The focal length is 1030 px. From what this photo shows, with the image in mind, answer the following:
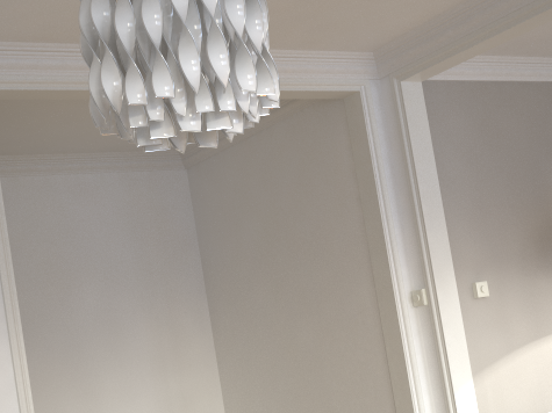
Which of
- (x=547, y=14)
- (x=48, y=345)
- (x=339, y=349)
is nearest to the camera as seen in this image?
(x=547, y=14)

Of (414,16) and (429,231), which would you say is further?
(429,231)

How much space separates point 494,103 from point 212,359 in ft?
8.24

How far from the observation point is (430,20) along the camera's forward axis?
5.08 m

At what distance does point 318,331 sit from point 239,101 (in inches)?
165

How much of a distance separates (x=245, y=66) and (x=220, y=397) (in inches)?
209

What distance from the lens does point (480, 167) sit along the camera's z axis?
586 centimetres

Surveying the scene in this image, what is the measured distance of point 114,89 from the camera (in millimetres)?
1825

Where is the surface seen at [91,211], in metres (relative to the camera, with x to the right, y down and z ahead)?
(-1.20, 0.04, 6.68)

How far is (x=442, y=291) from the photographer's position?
532 centimetres

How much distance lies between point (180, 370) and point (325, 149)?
195cm

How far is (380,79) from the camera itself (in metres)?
5.57

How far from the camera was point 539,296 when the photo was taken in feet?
19.4

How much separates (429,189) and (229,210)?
169 centimetres

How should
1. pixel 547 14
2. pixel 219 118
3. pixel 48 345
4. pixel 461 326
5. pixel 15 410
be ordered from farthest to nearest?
pixel 48 345 > pixel 461 326 > pixel 547 14 > pixel 15 410 > pixel 219 118

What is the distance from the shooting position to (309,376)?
6038 millimetres

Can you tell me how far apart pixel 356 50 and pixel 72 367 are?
105 inches

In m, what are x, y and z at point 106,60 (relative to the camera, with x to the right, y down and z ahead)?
(-0.30, -0.25, 1.83)

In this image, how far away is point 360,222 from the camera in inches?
219

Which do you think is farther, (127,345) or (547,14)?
(127,345)

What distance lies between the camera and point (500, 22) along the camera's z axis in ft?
15.9

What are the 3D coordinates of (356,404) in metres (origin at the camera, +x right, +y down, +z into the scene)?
(0.45, 1.10, 5.68)
